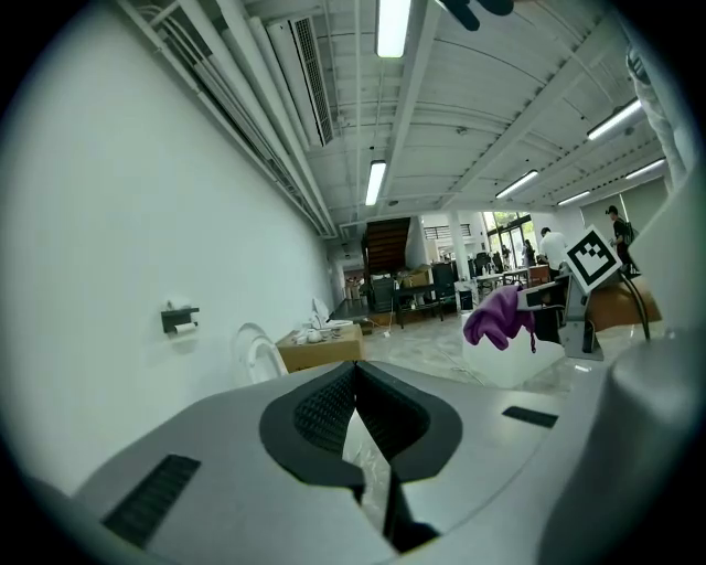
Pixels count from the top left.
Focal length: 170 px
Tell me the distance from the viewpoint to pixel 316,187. 2.15 meters
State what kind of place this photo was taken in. It was taken indoors, in a large open workspace with desks and chairs.
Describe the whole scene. A fisheye view looks past a gripper with dark textured fingers into a long room with white walls and a white beamed ceiling. A toilet paper holder is mounted on the left wall, near a white toilet seat and a cardboard box. On the right, another gripper with a black-and-white square marker holds a purple cloth, and people, desks and chairs are visible in the background.
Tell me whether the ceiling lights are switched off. No, they are lit.
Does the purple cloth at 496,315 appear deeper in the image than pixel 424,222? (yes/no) no
